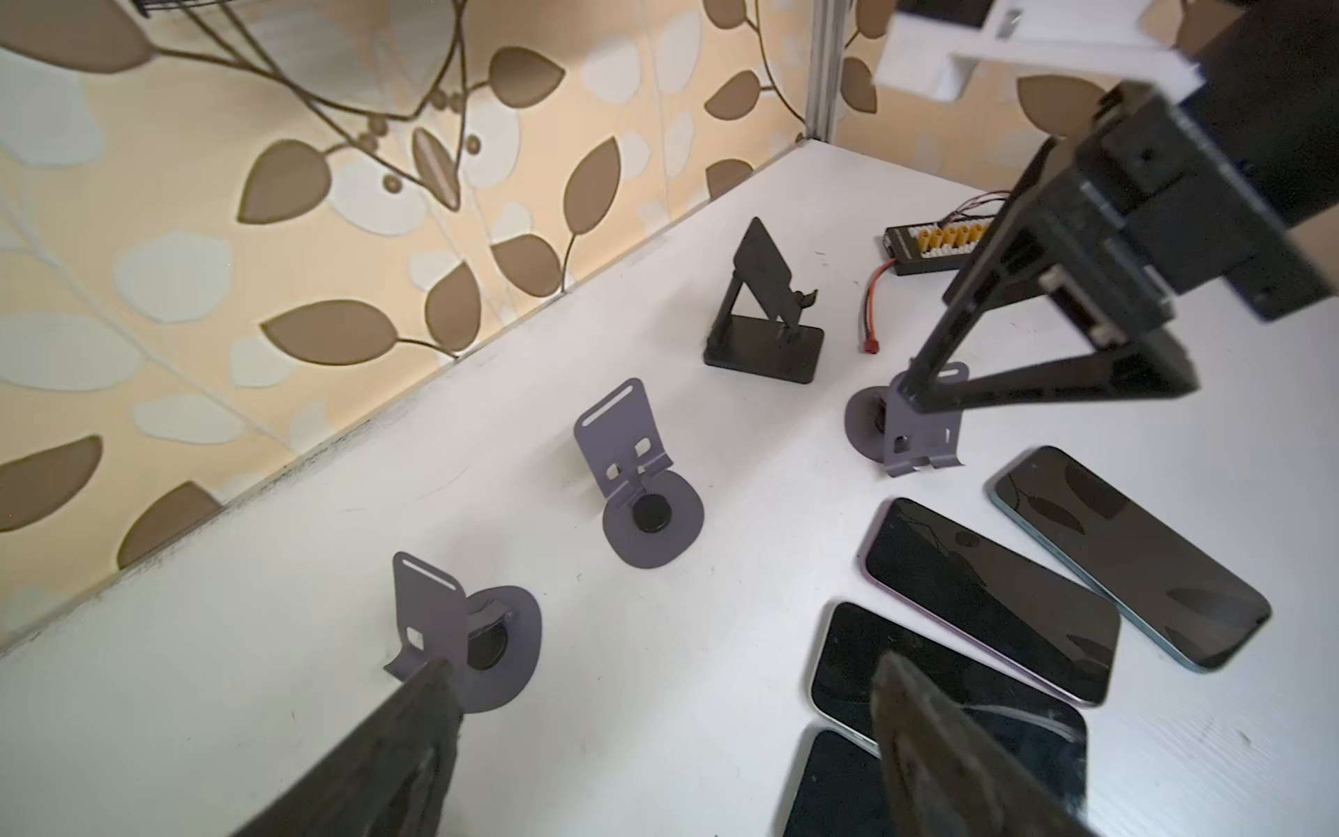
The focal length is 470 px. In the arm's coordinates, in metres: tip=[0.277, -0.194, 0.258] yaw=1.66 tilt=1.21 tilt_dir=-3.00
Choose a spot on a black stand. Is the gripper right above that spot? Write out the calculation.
Black stand: at (760, 347)
Where the gripper would land: (724, 810)
Gap right in the image: about 0.072 m
Gap up in the image: about 0.352 m
Image right, in the arm's axes = (cos(yaw), sin(yaw)) = (cos(1.66), sin(1.66)) = (-0.089, 0.996)
Image up, in the arm's axes = (-sin(yaw), cos(yaw)) = (-0.996, -0.089)
Move = gap right * image right + gap up * image up = 0.072 * (-0.089, 0.996) + 0.352 * (-0.996, -0.089) = (-0.357, 0.040) m
Goal = tip + move = (0.277, -0.194) + (-0.357, 0.040) = (-0.080, -0.154) m
Length of the move = sqrt((-0.357)^2 + 0.040^2) = 0.359 m
Lined up (within 0.02 m)? 0.359 >= 0.02, so no
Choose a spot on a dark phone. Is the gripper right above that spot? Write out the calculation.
Dark phone: at (1174, 591)
Where the gripper would land: (724, 810)
Gap right in the image: about 0.303 m
Gap up in the image: about 0.097 m
Image right, in the arm's axes = (cos(yaw), sin(yaw)) = (cos(1.66), sin(1.66)) = (-0.089, 0.996)
Image up, in the arm's axes = (-sin(yaw), cos(yaw)) = (-0.996, -0.089)
Move = gap right * image right + gap up * image up = 0.303 * (-0.089, 0.996) + 0.097 * (-0.996, -0.089) = (-0.124, 0.293) m
Goal = tip + move = (0.277, -0.194) + (-0.124, 0.293) = (0.153, 0.099) m
Length of the move = sqrt((-0.124)^2 + 0.293^2) = 0.318 m
Lined up (within 0.02 m)? 0.318 >= 0.02, so no
